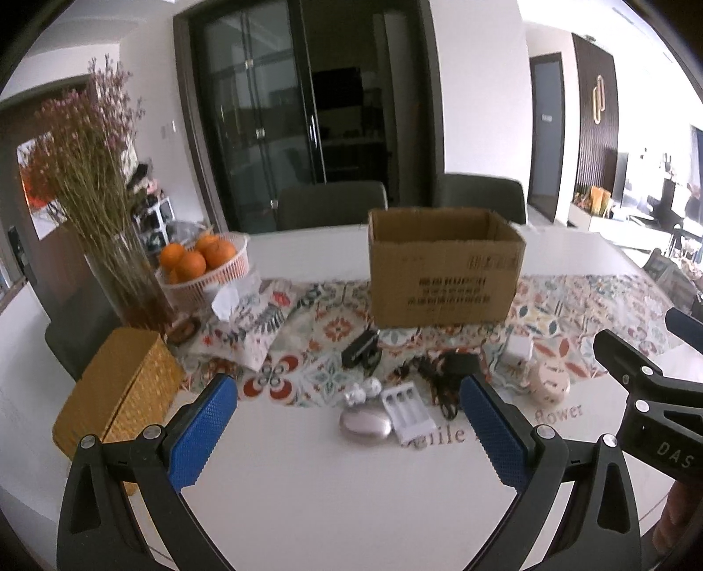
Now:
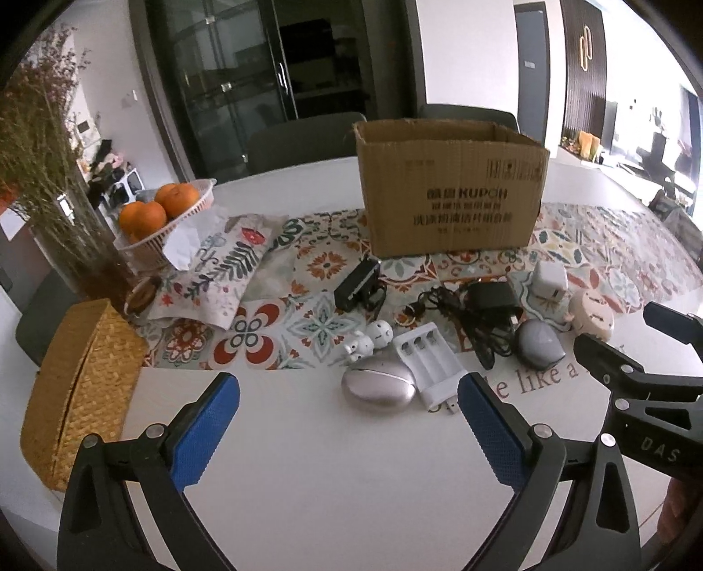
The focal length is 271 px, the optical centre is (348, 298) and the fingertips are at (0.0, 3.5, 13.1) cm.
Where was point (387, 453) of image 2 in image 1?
[367, 472]
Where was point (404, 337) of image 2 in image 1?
[390, 391]
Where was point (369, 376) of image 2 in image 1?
[359, 416]
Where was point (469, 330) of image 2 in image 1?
[439, 390]
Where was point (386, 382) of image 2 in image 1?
[371, 421]
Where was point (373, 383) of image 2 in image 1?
[362, 421]
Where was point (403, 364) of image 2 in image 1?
[385, 411]
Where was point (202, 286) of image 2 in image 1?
[240, 336]
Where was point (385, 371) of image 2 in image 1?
[372, 414]
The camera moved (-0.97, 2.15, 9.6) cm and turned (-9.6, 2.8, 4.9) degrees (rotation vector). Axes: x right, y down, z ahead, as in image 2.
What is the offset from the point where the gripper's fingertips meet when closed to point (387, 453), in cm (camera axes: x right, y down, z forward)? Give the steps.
Same point in image 1: (367, 472)
Lens distortion: too large to triangulate
Estimated depth ≈ 19.3 cm
Right of the camera ≈ 3.2 cm
Down from the camera ≈ 12.7 cm
Offset = (right, down, depth) - fingertips = (3.2, 12.7, 19.3) - (0.0, 3.5, 13.1) = (3.2, 9.2, 6.2) cm
Between the fingers? no
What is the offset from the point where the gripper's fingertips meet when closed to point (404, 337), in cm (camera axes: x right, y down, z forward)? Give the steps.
Same point in image 1: (390, 391)
Lens distortion: small
Corrected for the turn = (390, 391) rotated by (9.6, -2.8, -4.9) degrees = (381, 339)
Disparity in x = 381 - 404 = -23 px
Pixels from centre = 381 - 348 = 33 px
Depth = (focal length × move right - pixels from centre × move ahead) / disparity = (271 × (-0.97) - 33 × 9.6) / (-23) = (-262.87 - 316.8) / (-23) = -579.67 / (-23) = 25.2 cm
Right of the camera ≈ 5.4 cm
Down from the camera ≈ 3.7 cm
Offset = (right, down, depth) - fingertips = (5.4, 3.7, 25.2) - (0.0, 3.5, 13.1) = (5.4, 0.2, 12.1) cm
Between the fingers? no
